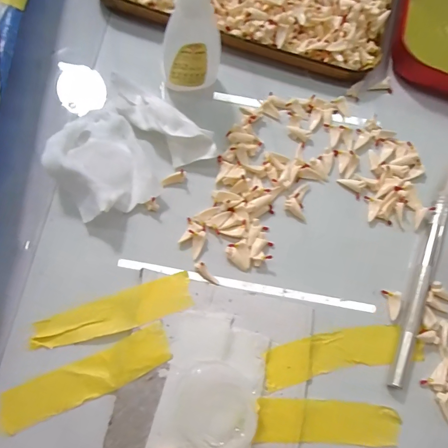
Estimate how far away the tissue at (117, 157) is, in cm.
19.1
